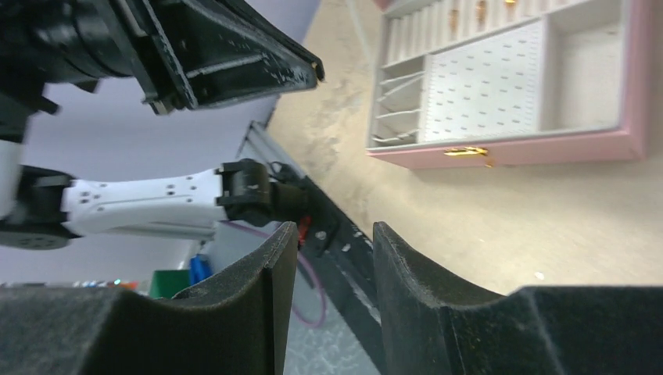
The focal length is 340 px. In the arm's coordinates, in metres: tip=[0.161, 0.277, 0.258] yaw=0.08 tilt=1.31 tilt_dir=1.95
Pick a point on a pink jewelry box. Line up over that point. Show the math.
Pink jewelry box: at (512, 87)
Where the gripper would land: (537, 260)
Error right in the picture ≈ 0.029 m, ignoring height (the point only appears left of the landing spot because of the viewpoint)
Error up in the picture ≈ 0.132 m
Picture right, in the arm's axes = (cos(yaw), sin(yaw)) = (cos(0.08), sin(0.08)) = (0.997, 0.080)
Picture up, in the arm's axes = (-sin(yaw), cos(yaw)) = (-0.080, 0.997)
Move = error right × picture right + error up × picture up = 0.029 × (0.997, 0.080) + 0.132 × (-0.080, 0.997) = (0.018, 0.134) m
New position = tip + move = (0.161, 0.277) + (0.018, 0.134) = (0.179, 0.411) m
Distance to move = √(0.018² + 0.134²) = 0.135 m
Already lined up (within 0.02 m)? 0.135 ≥ 0.02, so no
